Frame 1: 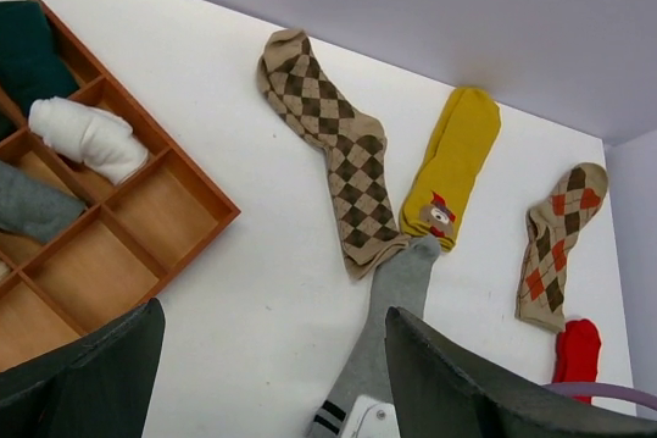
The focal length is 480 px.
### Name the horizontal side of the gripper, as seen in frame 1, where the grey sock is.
left

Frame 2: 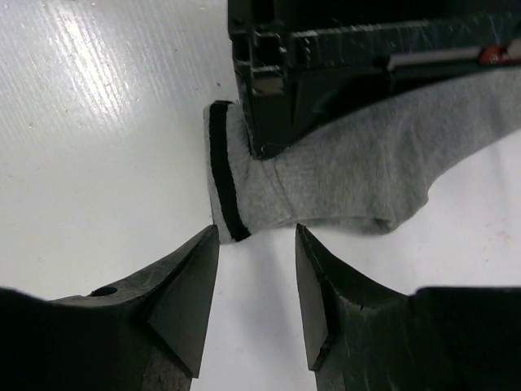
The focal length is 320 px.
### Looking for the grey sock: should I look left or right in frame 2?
right

